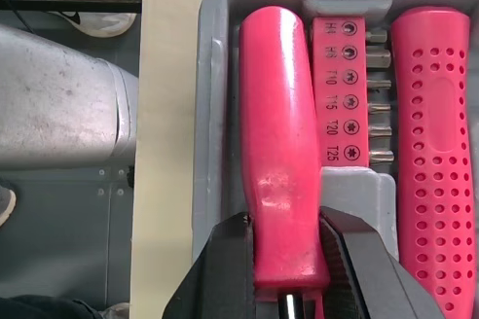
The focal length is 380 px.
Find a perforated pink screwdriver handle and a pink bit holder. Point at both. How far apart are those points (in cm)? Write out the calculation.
Perforated pink screwdriver handle: pixel (432, 148), depth ≈ 11.1 cm
Pink bit holder: pixel (332, 89), depth ≈ 11.5 cm
Gap in the image plane ≈ 3.4 cm
Depth gap = 11.5 - 11.1 = 0.4 cm
Total distance = √(gap in the image plane² + depth gap²) = √(3.4² + 0.4²) = 3.4 cm
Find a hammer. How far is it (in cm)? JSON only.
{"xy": [277, 198], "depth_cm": 9.1}
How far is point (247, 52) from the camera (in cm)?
10.9
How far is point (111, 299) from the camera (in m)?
0.749
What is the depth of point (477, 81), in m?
0.121
